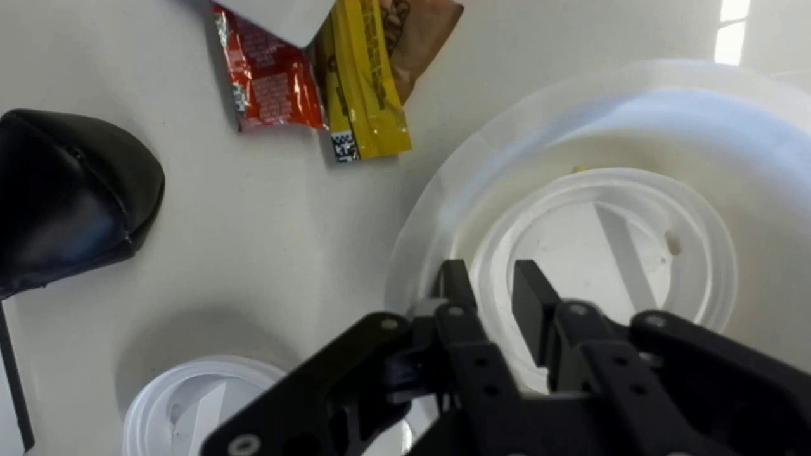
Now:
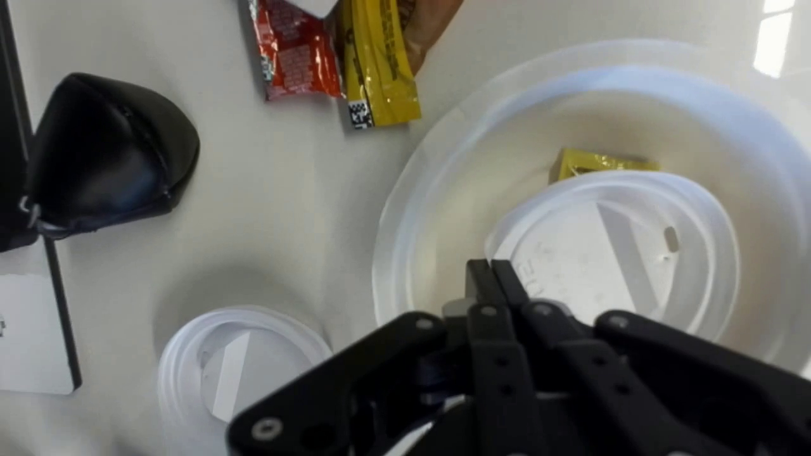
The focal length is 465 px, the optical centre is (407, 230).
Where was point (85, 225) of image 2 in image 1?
[31, 282]
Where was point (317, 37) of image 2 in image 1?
[295, 64]
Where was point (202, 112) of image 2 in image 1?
[167, 145]
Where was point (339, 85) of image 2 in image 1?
[320, 116]
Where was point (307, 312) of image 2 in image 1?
[289, 359]
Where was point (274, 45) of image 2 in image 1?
[247, 73]
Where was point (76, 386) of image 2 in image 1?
[28, 447]
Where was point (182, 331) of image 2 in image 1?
[149, 387]
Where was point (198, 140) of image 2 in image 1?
[163, 176]
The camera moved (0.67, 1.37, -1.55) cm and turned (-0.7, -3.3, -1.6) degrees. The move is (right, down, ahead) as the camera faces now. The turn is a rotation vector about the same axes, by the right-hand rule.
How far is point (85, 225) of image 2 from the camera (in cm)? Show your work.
Match in image 1: (31, 282)
Lens distortion: small
With the camera's turn undone = (31, 282) rotated by (0.7, 3.3, 1.6) degrees = (73, 264)
Shift in y = 264 - 225 = 39 px
Pixels from centre = 264 - 230 = 34 px
Depth = (focal length · move down - pixels from centre · move ahead) / shift = (465 · 1.37 - 34 · (-1.55)) / 39 = (637.05 - (-52.7)) / 39 = 689.75 / 39 = 17.7 cm
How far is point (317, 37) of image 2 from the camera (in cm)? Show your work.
Match in image 1: (295, 64)
Lens distortion: small
With the camera's turn undone = (295, 64) rotated by (0.7, 3.3, 1.6) degrees = (327, 57)
Shift in y = 57 - 37 = 20 px
Pixels from centre = 57 - 230 = -173 px
Depth = (focal length · move down - pixels from centre · move ahead) / shift = (465 · 1.37 - (-173) · (-1.55)) / 20 = (637.05 - 268.15) / 20 = 368.9 / 20 = 18.4 cm
